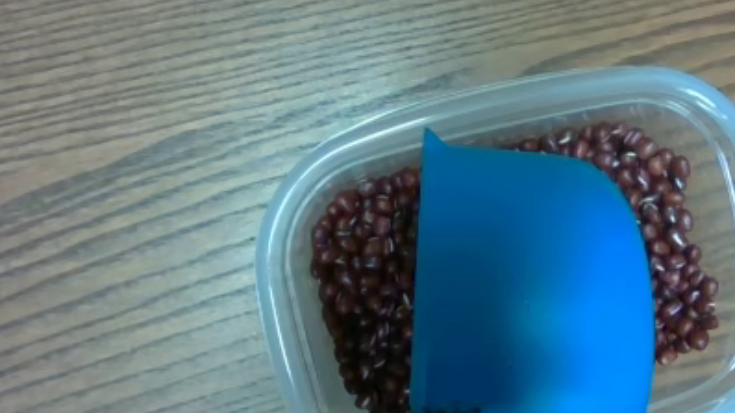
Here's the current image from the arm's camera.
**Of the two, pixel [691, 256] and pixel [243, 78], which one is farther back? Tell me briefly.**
Pixel [243, 78], I'd say.

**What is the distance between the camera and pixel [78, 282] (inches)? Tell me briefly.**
The depth is 9.8 inches.

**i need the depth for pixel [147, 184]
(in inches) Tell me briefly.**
I'd estimate 9.8 inches.

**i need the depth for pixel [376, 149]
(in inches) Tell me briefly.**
I'd say 7.0 inches.

